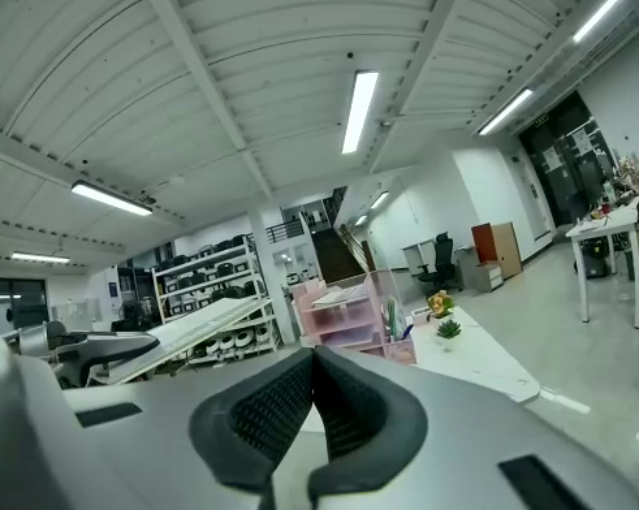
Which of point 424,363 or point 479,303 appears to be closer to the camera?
point 424,363

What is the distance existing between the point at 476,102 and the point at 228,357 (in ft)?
19.229

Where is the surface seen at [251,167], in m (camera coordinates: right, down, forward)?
(-0.921, -1.193, 2.443)

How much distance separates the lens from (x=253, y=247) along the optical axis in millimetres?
3425

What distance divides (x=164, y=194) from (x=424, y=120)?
4.297m

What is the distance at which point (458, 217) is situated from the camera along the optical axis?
10.370 feet

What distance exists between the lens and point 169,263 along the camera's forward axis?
3.131 meters

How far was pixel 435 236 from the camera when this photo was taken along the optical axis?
3.939 meters

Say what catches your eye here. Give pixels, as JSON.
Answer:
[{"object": "organizer", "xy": [346, 310]}]

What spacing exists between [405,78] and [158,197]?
149.57 inches

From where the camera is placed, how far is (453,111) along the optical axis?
2.345 m

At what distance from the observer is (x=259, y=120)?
189.6 centimetres

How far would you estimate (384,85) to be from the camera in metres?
1.763

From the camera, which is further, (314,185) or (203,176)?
(314,185)

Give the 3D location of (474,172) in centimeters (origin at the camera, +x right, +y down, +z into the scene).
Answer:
(277.0, -145.6, 280.3)

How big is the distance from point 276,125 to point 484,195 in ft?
11.556

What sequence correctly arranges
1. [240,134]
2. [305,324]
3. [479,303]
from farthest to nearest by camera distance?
[479,303] → [240,134] → [305,324]

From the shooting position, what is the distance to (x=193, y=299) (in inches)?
124.15
